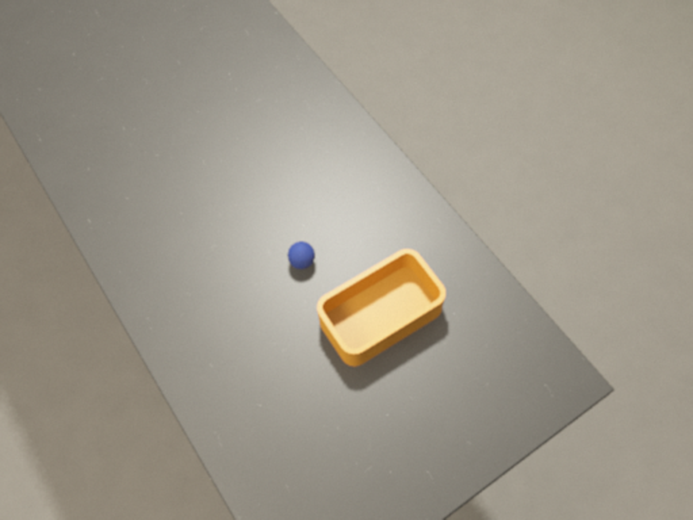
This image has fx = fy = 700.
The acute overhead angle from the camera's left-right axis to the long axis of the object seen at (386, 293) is 32°.
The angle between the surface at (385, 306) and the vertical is 90°.
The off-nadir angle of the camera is 27°.
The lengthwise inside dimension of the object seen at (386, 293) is 15.8cm.
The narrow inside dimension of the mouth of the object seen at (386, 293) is 8.6cm.
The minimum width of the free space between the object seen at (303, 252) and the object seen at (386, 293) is 6.8cm.
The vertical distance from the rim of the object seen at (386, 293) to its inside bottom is 4.7cm.
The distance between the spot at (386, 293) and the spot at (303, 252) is 13.8cm.
